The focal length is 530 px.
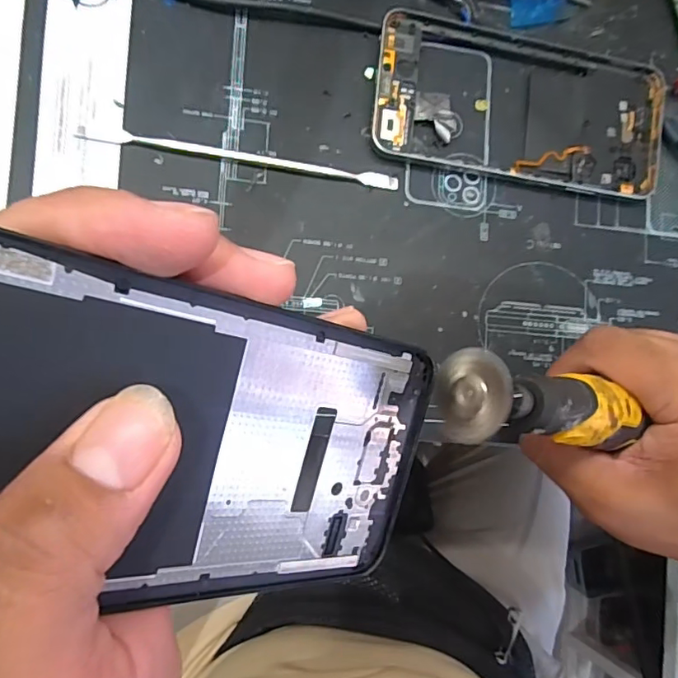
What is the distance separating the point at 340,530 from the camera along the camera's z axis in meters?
0.15

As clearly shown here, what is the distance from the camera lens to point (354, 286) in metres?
0.28

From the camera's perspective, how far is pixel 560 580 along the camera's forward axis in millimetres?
476

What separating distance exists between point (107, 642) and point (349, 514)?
75mm

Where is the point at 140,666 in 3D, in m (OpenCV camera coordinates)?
(-0.042, 0.069, 0.105)

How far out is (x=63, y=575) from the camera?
8.4 cm

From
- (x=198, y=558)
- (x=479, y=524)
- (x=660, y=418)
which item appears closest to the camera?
(x=198, y=558)

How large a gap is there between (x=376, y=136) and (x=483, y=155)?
0.06 meters

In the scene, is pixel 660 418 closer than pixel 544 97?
Yes

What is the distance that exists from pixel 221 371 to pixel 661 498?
180 millimetres

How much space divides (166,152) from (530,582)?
44.1cm

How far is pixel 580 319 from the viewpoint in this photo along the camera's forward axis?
297 mm

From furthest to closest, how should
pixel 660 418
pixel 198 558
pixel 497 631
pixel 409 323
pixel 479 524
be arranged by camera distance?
pixel 479 524 → pixel 497 631 → pixel 409 323 → pixel 660 418 → pixel 198 558

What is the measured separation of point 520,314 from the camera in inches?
11.51

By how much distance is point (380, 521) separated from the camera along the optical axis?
6.42 inches

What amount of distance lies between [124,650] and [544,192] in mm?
294

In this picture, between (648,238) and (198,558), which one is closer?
(198,558)

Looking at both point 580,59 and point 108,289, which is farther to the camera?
point 580,59

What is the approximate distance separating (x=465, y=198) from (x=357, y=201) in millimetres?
61

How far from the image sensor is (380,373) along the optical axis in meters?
0.15

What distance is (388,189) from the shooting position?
29.0 centimetres

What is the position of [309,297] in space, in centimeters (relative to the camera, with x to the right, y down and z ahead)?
(-1.5, -2.0, 27.7)

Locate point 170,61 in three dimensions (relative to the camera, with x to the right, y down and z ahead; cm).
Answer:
(-8.4, -13.8, 28.3)
